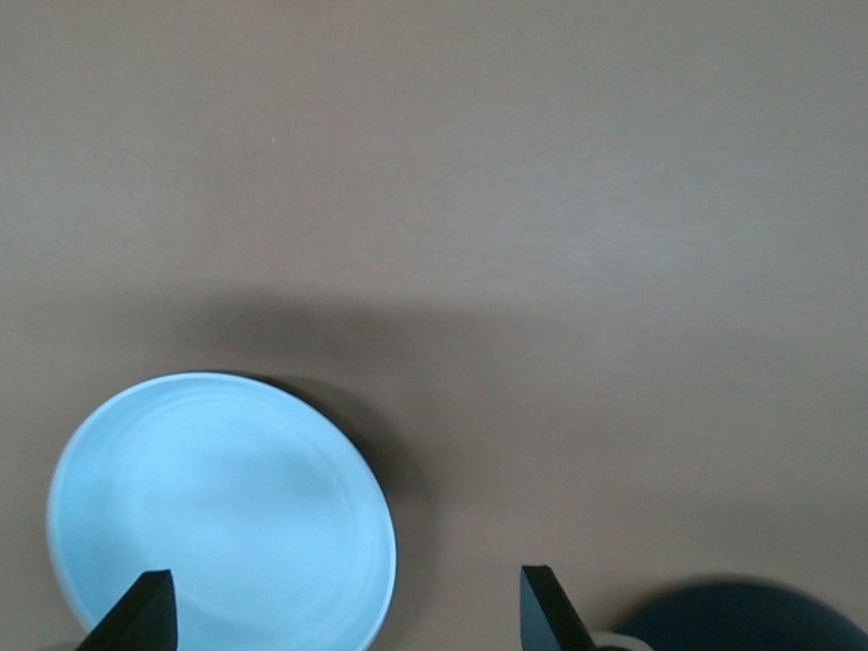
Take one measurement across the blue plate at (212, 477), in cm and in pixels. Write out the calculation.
Physical size: about 20.1 cm
Edges: (80, 425), (367, 647)
Apparent size = sqrt((367 - 80)^2 + (647 - 425)^2) = 363 px
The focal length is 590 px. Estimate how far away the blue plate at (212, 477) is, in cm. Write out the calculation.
Distance from the camera = focal length * physical size / apparent size = 590 * 20.1 / 363 = 32.7 cm
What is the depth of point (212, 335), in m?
0.335
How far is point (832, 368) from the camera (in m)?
0.286
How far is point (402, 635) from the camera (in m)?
0.342
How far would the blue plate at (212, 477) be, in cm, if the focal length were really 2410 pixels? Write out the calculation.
Distance from the camera = focal length * physical size / apparent size = 2410 * 20.1 / 363 = 133.4 cm
